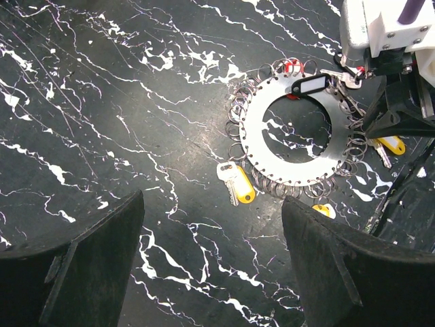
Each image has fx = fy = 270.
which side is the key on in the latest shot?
Right
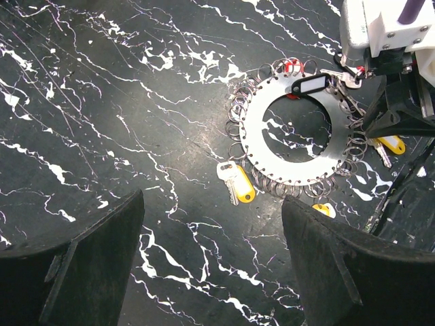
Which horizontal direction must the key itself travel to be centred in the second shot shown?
Left
